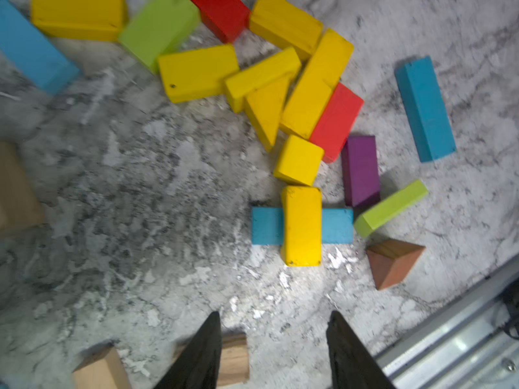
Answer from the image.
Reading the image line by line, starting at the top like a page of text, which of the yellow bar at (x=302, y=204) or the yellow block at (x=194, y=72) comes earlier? The yellow block
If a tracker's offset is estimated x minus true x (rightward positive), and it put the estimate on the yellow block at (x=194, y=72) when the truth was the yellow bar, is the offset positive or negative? Negative
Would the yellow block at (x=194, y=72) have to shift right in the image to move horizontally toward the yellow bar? Yes
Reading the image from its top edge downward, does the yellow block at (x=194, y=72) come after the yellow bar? No
